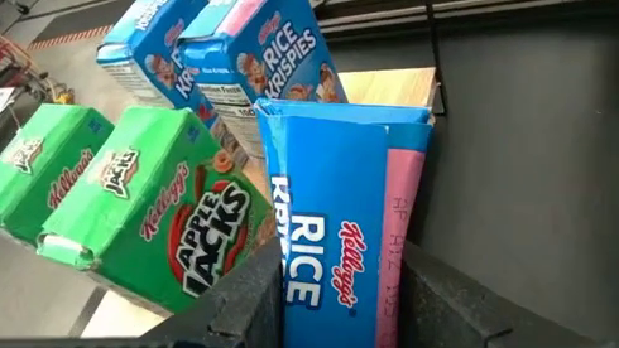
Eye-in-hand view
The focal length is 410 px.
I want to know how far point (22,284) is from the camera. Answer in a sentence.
It's roughly 1679 mm from the lens.
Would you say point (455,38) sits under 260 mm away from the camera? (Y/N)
N
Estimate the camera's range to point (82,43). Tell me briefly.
Estimated at 3283 mm.
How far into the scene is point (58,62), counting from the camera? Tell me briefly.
Close to 3247 mm.
